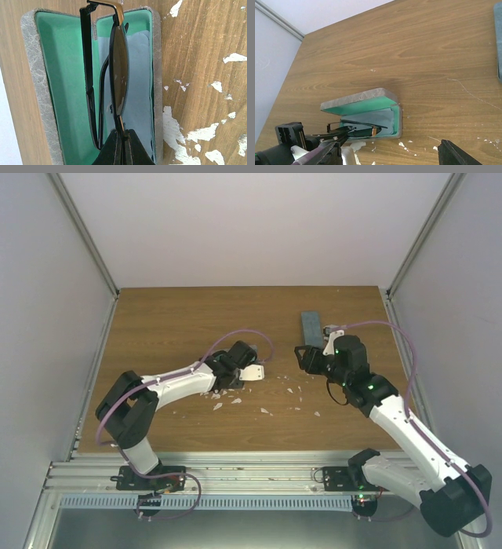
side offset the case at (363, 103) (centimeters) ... left: 5.2
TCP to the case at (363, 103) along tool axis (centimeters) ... 22.6
